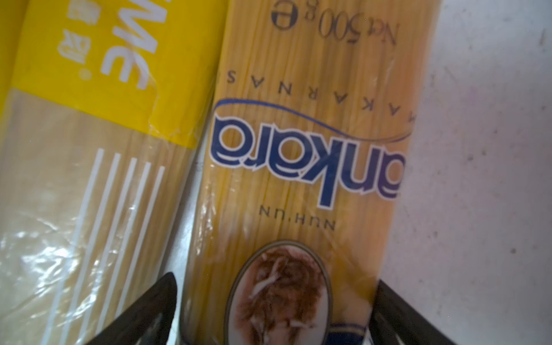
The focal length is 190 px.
> How far up or down in the gripper frame must the TCP shift to be aligned with the dark blue gold-topped bag at (298, 149) (centimeters)?
Shift 6.3 centimetres up to line up.
> How should I move, left or right, to get my gripper in line with the dark blue gold-topped bag at (298, 149)?
The dark blue gold-topped bag at (298, 149)? right.
